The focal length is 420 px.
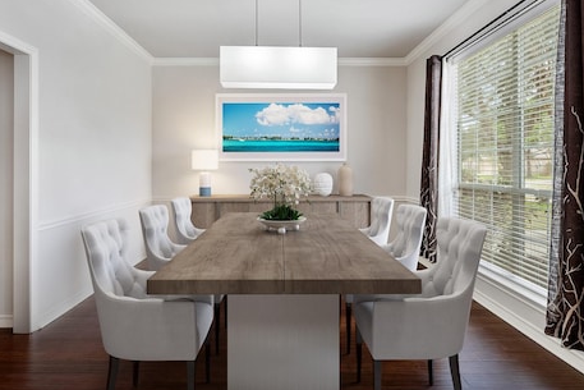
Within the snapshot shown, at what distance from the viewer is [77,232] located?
3.69 meters

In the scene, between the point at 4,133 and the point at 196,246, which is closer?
the point at 196,246

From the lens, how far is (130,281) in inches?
97.4

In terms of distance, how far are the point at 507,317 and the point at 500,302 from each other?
17 centimetres

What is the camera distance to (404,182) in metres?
5.92

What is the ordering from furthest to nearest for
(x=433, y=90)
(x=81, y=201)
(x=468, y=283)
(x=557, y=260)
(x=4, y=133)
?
1. (x=433, y=90)
2. (x=81, y=201)
3. (x=4, y=133)
4. (x=557, y=260)
5. (x=468, y=283)

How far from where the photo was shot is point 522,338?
3194 millimetres

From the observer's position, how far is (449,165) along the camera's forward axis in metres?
4.59

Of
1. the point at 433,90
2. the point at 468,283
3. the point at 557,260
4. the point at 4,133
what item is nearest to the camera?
the point at 468,283

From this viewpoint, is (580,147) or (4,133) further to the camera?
(4,133)

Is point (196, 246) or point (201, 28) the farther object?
point (201, 28)

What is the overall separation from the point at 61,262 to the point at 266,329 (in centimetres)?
227

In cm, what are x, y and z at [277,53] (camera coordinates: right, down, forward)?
(-11, -109, 316)

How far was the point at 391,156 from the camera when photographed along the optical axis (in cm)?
592

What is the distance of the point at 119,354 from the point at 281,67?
2.22 m

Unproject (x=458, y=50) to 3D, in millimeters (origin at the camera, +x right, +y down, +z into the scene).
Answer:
(1652, -1444, 4163)

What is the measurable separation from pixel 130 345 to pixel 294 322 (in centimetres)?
76

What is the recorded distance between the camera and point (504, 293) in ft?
11.8

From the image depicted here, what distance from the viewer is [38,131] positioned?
308cm

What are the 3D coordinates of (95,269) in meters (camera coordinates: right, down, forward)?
(-0.96, 0.36, 2.05)

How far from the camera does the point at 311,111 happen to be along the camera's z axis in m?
5.74

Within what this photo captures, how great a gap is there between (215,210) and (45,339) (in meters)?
2.43

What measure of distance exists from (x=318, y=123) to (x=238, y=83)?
8.68ft
